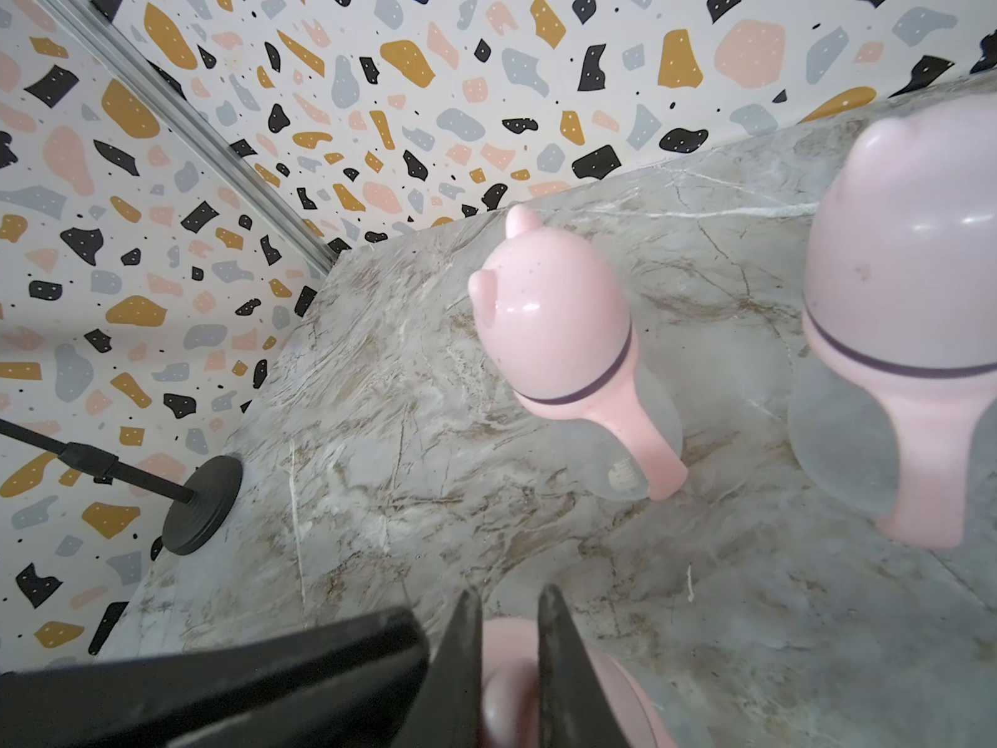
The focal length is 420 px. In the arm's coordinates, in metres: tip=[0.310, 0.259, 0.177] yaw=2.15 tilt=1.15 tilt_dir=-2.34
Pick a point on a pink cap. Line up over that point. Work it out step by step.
Pink cap: at (508, 687)
Where the gripper would land: (668, 665)
Offset right in the picture ≈ 0.004 m
Offset up in the picture ≈ -0.014 m
Picture right, in the arm's axes = (cos(yaw), sin(yaw)) = (cos(2.15), sin(2.15)) = (-0.547, 0.837)
Picture up, in the arm's axes = (-sin(yaw), cos(yaw)) = (-0.837, -0.547)
Move = offset right × picture right + offset up × picture up = 0.004 × (-0.547, 0.837) + (-0.014) × (-0.837, -0.547) = (0.010, 0.011) m
New position = tip + move = (0.310, 0.259) + (0.010, 0.011) = (0.320, 0.270) m
Distance to move = √(0.010² + 0.011²) = 0.015 m
Lined up before the move (within 0.02 m)? 0.015 < 0.02, so yes
